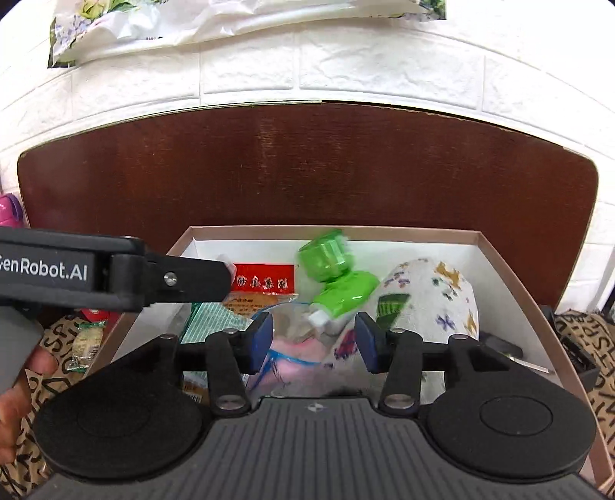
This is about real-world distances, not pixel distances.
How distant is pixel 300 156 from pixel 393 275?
132 millimetres

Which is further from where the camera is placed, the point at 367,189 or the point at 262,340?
the point at 367,189

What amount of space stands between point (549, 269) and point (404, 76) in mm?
295

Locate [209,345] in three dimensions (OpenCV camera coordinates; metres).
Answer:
(-0.033, 0.030, 0.082)

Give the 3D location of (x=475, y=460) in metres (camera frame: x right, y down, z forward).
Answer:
(0.028, 0.037, 0.034)

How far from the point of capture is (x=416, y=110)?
22.4cm

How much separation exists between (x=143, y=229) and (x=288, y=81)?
8.95 inches

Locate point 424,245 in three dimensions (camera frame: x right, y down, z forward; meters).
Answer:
(0.106, -0.005, 0.268)

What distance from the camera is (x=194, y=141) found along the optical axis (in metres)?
0.244

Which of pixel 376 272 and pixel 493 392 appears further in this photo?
pixel 376 272

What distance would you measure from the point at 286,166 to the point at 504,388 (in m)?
0.240

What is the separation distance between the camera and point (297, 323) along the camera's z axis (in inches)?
8.73

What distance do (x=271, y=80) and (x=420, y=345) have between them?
0.263m

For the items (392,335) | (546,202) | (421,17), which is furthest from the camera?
(546,202)

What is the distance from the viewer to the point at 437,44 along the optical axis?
0.216 metres

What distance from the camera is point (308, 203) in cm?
26.7

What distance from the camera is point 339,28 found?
0.215 meters

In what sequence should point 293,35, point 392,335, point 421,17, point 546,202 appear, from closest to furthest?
point 392,335
point 421,17
point 293,35
point 546,202

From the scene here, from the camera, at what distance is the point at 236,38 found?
0.218 metres

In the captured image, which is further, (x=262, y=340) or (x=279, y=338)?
(x=279, y=338)

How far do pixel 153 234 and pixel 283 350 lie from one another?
0.214 m

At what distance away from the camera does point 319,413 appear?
0.176 ft

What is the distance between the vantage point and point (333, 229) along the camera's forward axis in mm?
266
